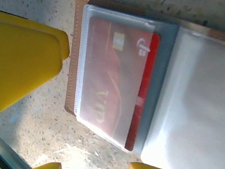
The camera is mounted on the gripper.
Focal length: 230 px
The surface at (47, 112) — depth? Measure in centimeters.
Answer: 25.2cm
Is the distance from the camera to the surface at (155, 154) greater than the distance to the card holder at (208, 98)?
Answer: yes
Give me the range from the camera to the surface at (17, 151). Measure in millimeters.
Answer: 331mm
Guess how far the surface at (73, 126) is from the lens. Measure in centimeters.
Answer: 22.8cm
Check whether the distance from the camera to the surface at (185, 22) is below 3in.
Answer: no
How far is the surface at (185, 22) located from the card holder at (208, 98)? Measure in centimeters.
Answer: 4.3cm
